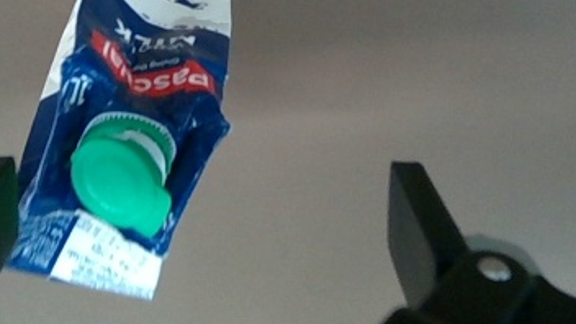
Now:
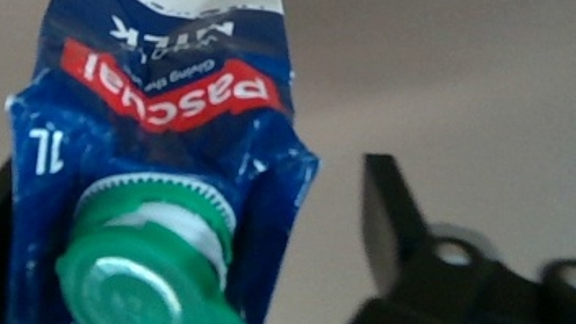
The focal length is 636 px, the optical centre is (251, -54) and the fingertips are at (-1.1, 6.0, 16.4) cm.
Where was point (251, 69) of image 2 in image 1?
[201, 68]
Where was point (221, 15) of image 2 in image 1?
[188, 30]
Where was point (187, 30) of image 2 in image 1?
[163, 36]
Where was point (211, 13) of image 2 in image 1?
[181, 28]
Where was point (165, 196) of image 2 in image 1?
[139, 128]
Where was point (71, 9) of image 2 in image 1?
[93, 10]
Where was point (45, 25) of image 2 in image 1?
[79, 17]
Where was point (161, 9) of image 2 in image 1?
[148, 18]
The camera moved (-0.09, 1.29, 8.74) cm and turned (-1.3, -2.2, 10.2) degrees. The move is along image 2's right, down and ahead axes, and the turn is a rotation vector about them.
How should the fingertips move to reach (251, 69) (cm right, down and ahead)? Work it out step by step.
Match in image 1: (201, 68)
Lens distortion: small
Corrected for the turn = (201, 68) rotated by (1.3, 2.2, -10.2) degrees = (247, 58)
Shift in y = 58 - 69 = -11 px
Pixels from centre = 58 - (-54) = 112 px
Depth = (focal length · move down - pixels from centre · move ahead) / shift = (636 · 1.29 - 112 · 8.74) / (-11) = (820.44 - 978.88) / (-11) = -158.44 / (-11) = 14.4 cm
Right of the camera = (x - centre x) · depth / focal length = (251 - 251) · 14.4 / 636 = 0.0 cm
Down from the camera = (y - centre y) · depth / focal length = (69 - (-54)) · 14.4 / 636 = 2.8 cm
Offset = (right, down, depth) - fingertips = (0.0, 2.8, 14.4) - (-1.1, 6.0, 16.4) = (1.1, -3.2, -2.0) cm
Would the fingertips close on that exact spot? no
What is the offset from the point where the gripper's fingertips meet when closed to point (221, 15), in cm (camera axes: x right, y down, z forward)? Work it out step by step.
Match in image 1: (188, 30)
Lens distortion: small
Corrected for the turn = (188, 30) rotated by (1.3, 2.2, -10.2) degrees = (227, 23)
Shift in y = 23 - 15 = 8 px, too small to triangulate
Estimated depth ≈ 19.1 cm
Right of the camera = (x - centre x) · depth / focal length = (221 - 251) · 19.1 / 636 = -0.9 cm
Down from the camera = (y - centre y) · depth / focal length = (15 - (-54)) · 19.1 / 636 = 2.1 cm
Offset = (right, down, depth) - fingertips = (-0.9, 2.1, 19.1) - (-1.1, 6.0, 16.4) = (0.2, -3.9, 2.7) cm
Would the fingertips close on that exact spot? no
